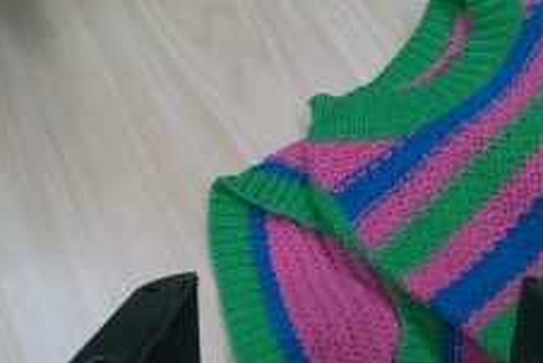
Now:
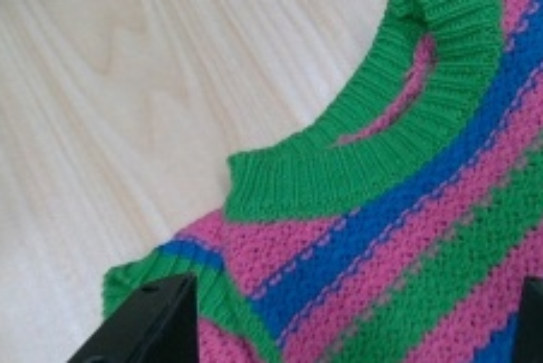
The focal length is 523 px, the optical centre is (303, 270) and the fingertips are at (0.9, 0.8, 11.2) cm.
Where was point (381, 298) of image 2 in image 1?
[432, 196]
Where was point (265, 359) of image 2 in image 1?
[342, 239]
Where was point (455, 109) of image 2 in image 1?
[487, 63]
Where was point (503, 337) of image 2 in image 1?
[528, 219]
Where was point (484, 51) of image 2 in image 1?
[509, 20]
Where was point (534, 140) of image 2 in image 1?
out of view
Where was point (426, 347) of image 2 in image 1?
[468, 229]
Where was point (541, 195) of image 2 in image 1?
out of view
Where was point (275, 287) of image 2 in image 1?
[350, 186]
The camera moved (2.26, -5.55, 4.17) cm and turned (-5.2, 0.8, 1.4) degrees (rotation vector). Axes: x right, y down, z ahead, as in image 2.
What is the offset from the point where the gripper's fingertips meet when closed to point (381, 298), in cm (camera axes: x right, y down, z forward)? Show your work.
In image 1: (432, 196)
Lens distortion: small
Corrected for the turn = (432, 196) rotated by (5.2, -0.8, -1.4) degrees = (424, 144)
Disparity in y = 144 − 298 = -154 px
Pixels from centre = 144 − 270 = -126 px
Depth = (focal length × move down − pixels from centre × move ahead) / disparity = (523 × (-5.55) − (-126) × 4.17) / (-154) = (-2902.65 − (-525.42)) / (-154) = -2377.23 / (-154) = 15.4 cm
Right of the camera = (x − centre x) × depth / focal length = (381 − 303) × 15.4 / 523 = 2.3 cm
Down from the camera = (y − centre y) × depth / focal length = (298 − 270) × 15.4 / 523 = 0.8 cm
From the fingertips = (right, down, depth) − fingertips = (2.3, 0.8, 15.4) − (0.9, 0.8, 11.2) = (1.4, 0.0, 4.2) cm
Between the fingers? no
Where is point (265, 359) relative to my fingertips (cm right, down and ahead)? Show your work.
In image 1: (342, 239)
Lens distortion: small
Corrected for the turn = (342, 239) rotated by (5.2, -0.8, -1.4) degrees = (334, 190)
Disparity in y = 190 − 359 = -169 px
Pixels from centre = 190 − 270 = -80 px
Depth = (focal length × move down − pixels from centre × move ahead) / disparity = (523 × (-5.55) − (-80) × 4.17) / (-169) = (-2902.65 − (-333.6)) / (-169) = -2569.05 / (-169) = 15.2 cm
Right of the camera = (x − centre x) × depth / focal length = (265 − 303) × 15.2 / 523 = -1.1 cm
Down from the camera = (y − centre y) × depth / focal length = (359 − 270) × 15.2 / 523 = 2.6 cm
From the fingertips = (right, down, depth) − fingertips = (-1.1, 2.6, 15.2) − (0.9, 0.8, 11.2) = (-2.0, 1.8, 4.0) cm
Between the fingers? no
